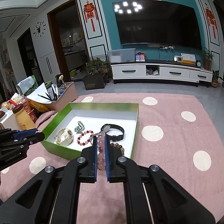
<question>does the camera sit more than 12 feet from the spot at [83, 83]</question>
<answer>no</answer>
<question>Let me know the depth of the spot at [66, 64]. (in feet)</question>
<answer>From the viewpoint of this photo, the spot at [66, 64] is 8.3 feet away.</answer>
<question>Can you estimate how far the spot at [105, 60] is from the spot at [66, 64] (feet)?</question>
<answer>The distance separating the spot at [66, 64] and the spot at [105, 60] is roughly 4.4 feet.</answer>
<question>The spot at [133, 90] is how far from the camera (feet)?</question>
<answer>The z-distance from the camera to the spot at [133, 90] is 5.4 feet.</answer>
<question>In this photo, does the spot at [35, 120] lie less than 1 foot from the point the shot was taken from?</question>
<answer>no</answer>
